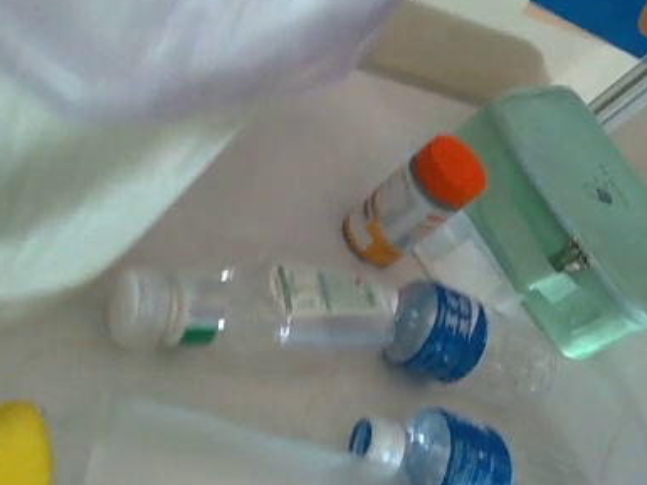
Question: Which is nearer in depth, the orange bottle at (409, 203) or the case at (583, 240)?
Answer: The orange bottle

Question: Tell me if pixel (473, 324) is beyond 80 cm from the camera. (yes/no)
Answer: No

